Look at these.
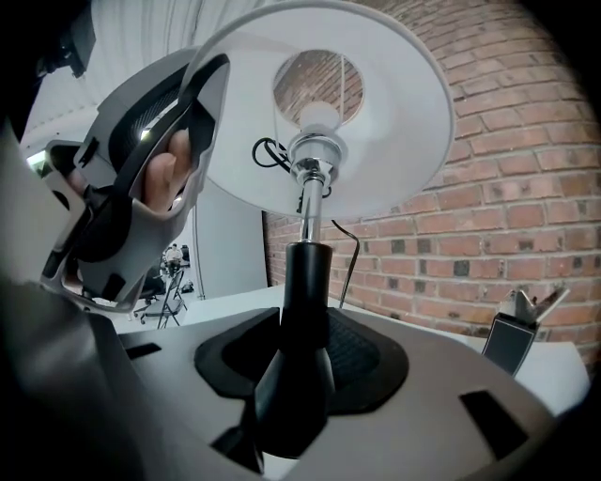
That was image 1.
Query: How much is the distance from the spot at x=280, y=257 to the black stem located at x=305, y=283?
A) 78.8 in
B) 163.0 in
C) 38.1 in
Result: C) 38.1 in
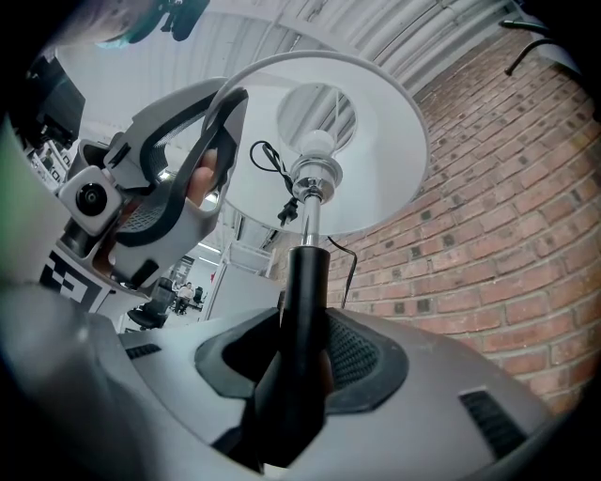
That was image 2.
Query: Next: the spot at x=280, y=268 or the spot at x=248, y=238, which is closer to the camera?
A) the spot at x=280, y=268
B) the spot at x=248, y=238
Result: A) the spot at x=280, y=268
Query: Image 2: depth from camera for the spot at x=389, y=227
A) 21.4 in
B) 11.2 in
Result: A) 21.4 in
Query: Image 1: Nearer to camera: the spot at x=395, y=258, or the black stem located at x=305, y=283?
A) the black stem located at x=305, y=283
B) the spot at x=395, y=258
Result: A) the black stem located at x=305, y=283
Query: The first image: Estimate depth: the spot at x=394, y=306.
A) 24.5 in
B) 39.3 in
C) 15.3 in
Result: C) 15.3 in
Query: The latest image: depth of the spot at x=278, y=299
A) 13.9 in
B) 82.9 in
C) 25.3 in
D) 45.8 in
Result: D) 45.8 in
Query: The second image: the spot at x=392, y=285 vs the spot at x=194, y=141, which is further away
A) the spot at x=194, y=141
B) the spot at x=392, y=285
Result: A) the spot at x=194, y=141
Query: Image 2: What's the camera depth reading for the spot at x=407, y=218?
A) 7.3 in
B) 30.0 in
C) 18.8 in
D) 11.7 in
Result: C) 18.8 in
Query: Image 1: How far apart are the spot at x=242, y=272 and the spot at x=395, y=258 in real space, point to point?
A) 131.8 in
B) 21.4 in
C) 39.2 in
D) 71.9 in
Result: C) 39.2 in
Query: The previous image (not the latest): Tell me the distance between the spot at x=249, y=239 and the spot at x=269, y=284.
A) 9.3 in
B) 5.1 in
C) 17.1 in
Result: C) 17.1 in
